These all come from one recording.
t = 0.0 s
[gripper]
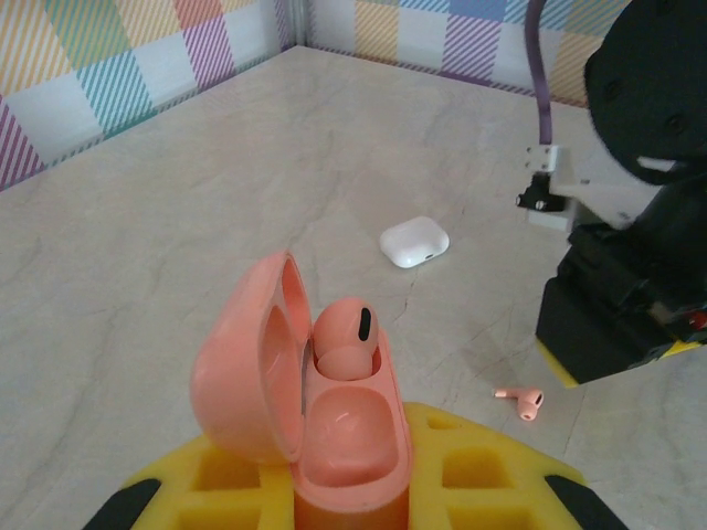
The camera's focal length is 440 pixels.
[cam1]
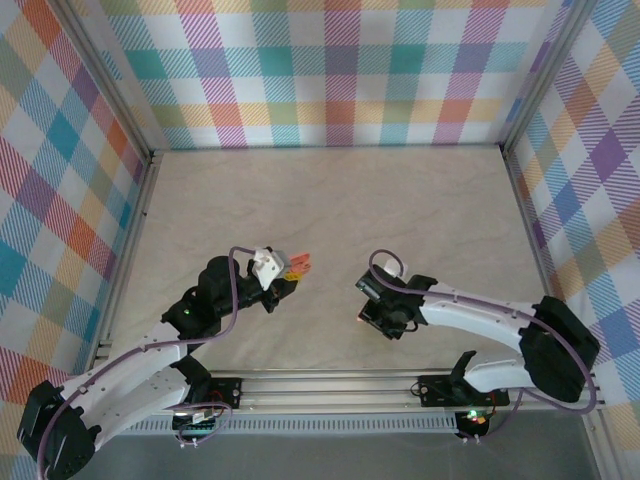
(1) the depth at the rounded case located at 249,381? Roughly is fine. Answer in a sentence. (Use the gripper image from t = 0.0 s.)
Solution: It's about 59 mm away.
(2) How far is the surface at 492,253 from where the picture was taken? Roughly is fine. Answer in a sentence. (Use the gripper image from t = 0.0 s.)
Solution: Its depth is about 399 mm.
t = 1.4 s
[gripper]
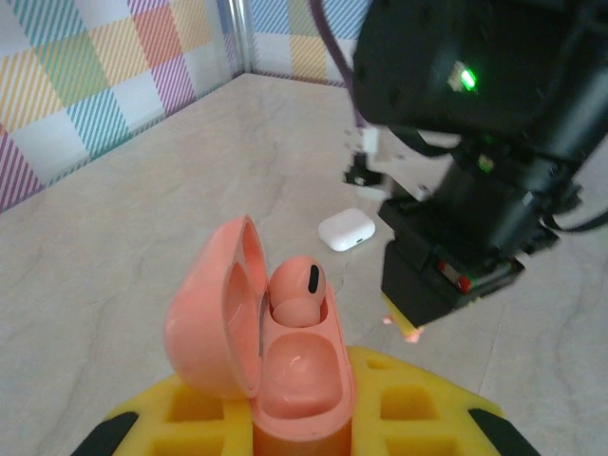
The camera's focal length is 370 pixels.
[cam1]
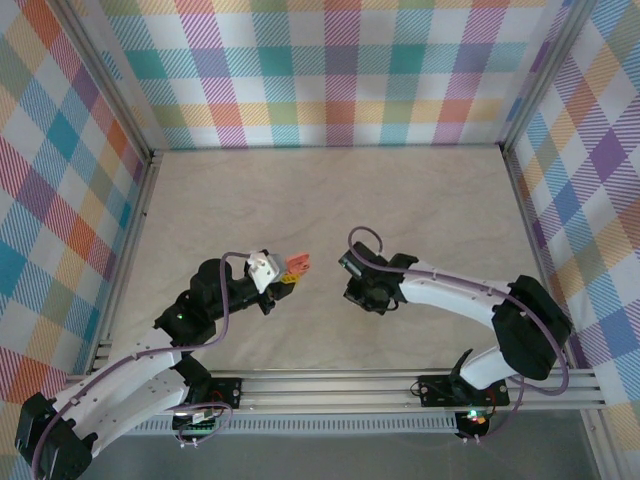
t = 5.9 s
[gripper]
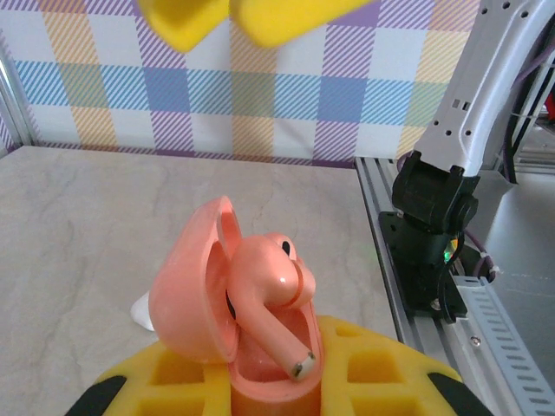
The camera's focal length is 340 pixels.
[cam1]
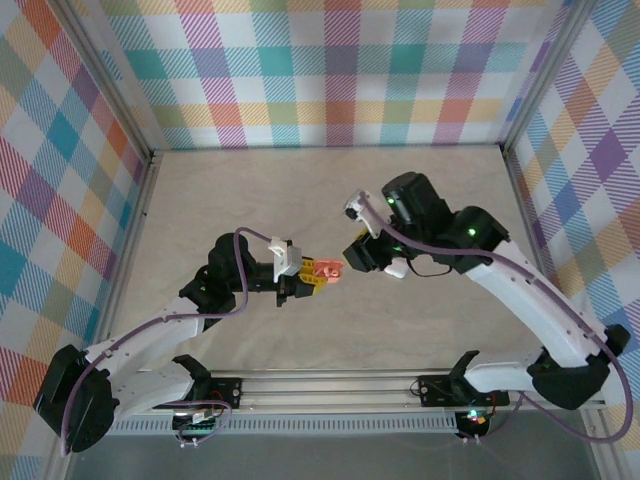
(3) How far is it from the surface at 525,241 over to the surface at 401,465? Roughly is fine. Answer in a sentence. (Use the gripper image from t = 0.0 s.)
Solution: My estimate is 383 mm.
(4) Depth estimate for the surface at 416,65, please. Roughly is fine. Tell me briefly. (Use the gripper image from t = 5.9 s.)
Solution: Estimated at 625 mm.
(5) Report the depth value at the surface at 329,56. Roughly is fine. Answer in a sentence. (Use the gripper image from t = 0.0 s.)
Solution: The surface at 329,56 sits about 763 mm away.
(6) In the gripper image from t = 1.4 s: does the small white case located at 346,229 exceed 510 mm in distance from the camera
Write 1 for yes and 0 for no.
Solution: 0
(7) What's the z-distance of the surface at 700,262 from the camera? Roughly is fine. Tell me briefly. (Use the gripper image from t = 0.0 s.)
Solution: About 192 mm.
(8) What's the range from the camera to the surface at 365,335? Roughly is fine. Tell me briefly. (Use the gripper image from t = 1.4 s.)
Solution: Close to 328 mm.
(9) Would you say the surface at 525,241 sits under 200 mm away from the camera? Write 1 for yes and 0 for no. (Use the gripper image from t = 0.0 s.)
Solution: 0
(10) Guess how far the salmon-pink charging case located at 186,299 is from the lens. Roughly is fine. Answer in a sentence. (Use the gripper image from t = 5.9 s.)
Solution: The salmon-pink charging case located at 186,299 sits about 59 mm away.
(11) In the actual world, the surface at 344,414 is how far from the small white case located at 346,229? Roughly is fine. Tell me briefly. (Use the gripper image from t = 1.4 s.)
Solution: Roughly 344 mm in a straight line.
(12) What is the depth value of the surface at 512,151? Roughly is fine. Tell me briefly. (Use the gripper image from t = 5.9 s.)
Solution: Maybe 651 mm.
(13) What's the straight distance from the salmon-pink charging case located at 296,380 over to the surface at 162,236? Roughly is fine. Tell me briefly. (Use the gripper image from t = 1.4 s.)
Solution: About 408 mm apart.
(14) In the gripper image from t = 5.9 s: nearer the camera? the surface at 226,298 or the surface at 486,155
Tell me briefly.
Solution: The surface at 226,298, I think.
